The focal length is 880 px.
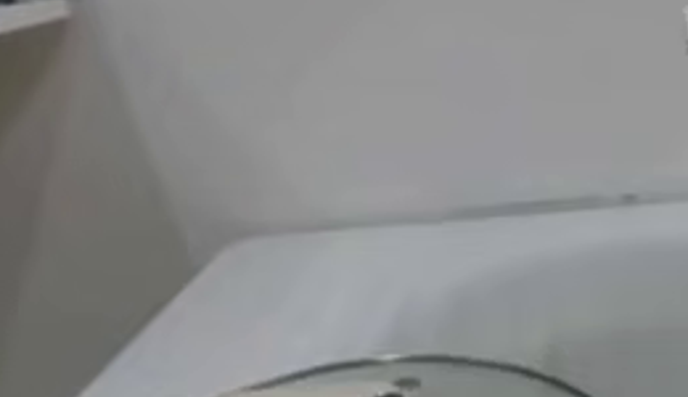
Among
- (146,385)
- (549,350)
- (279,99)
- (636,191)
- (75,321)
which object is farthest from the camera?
(75,321)

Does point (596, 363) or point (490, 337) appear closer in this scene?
point (596, 363)

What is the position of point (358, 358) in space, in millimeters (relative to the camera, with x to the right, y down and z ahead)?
(11, 99, 547)

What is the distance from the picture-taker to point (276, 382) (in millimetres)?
541

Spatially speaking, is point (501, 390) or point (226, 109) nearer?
point (501, 390)

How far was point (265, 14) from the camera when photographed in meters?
0.745

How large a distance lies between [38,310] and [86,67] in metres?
0.255

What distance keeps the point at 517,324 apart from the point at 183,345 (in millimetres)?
226

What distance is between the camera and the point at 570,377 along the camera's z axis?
0.474m

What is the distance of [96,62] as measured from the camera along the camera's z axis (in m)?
0.807

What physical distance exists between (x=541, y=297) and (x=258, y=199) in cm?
31.5

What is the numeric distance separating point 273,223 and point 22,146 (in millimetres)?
238

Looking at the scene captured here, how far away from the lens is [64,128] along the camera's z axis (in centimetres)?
83.7

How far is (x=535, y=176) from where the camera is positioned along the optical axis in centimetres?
72.1

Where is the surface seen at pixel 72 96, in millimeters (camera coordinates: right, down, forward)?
(-229, -88, 824)

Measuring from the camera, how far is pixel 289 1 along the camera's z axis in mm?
736

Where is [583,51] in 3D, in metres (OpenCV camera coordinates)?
(0.190, -0.117, 0.675)

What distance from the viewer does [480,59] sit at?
703 mm

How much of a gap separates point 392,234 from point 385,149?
0.073 meters

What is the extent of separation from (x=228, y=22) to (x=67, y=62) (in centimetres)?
15.4

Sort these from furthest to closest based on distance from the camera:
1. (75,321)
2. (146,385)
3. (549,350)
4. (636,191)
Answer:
(75,321), (636,191), (146,385), (549,350)

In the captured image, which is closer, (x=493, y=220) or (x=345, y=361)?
(x=345, y=361)

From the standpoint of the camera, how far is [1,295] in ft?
3.020
